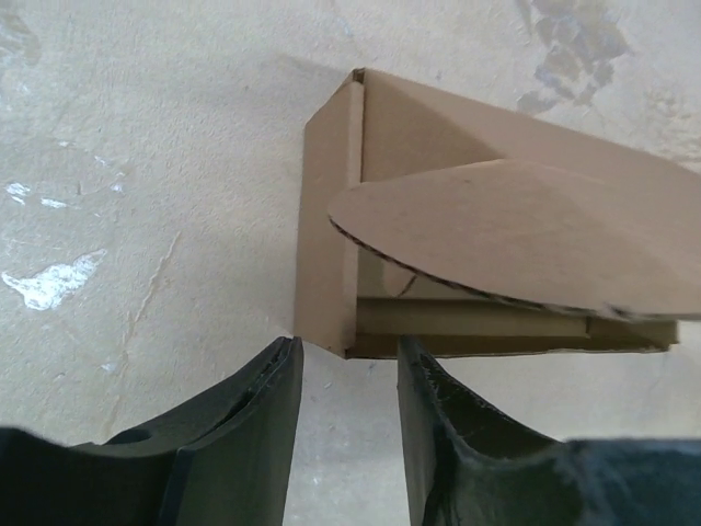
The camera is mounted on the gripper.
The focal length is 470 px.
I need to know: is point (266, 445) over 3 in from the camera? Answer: Yes
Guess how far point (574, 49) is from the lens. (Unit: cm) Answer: 28 cm
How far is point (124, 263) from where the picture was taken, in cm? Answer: 17 cm
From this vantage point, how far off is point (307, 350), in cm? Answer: 20 cm
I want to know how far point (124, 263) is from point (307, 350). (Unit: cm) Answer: 8 cm
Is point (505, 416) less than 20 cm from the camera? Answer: Yes
